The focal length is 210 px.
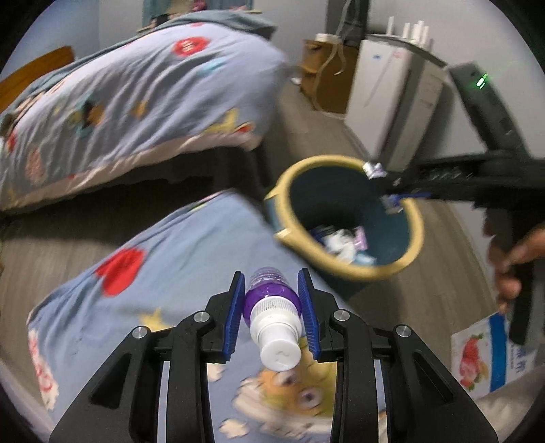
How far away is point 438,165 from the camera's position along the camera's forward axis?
0.093 m

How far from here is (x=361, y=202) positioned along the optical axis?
1.439ft

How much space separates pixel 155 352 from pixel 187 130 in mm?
332

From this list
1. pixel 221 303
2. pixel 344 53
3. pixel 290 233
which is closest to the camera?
pixel 221 303

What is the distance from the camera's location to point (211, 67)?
271mm

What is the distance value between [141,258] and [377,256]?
1.466ft

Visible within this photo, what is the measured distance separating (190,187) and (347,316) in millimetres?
715

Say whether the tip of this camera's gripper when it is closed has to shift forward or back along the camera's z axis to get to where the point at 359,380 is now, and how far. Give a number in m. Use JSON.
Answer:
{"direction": "back", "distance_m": 0.086}

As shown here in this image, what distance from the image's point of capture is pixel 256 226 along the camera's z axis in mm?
309

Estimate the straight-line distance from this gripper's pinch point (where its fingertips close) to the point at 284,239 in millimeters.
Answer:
151

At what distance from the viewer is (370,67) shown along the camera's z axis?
2.141 feet

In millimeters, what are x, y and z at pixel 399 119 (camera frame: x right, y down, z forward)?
(500, -417, 638)

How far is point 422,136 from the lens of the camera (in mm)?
694

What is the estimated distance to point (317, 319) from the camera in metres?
0.078

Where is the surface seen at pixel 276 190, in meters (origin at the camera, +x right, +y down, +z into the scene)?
(0.005, -0.054, 0.325)

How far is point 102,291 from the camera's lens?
0.218 m

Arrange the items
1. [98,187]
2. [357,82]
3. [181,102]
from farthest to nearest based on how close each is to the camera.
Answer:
[357,82], [98,187], [181,102]

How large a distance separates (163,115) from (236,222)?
0.827 feet

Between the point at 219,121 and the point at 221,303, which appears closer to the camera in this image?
the point at 221,303

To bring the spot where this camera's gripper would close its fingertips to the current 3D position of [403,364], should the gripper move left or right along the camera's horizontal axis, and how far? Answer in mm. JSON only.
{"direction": "right", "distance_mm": 42}

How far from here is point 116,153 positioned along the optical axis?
360 mm

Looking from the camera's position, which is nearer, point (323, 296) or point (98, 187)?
point (323, 296)

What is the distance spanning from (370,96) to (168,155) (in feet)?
2.775

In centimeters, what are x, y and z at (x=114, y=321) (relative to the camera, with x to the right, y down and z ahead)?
(-21.4, 13.0, 20.1)

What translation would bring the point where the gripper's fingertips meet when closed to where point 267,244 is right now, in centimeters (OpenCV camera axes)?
(-0.7, -0.8, 16.1)

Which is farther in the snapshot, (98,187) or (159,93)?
(98,187)

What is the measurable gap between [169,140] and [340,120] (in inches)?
45.98
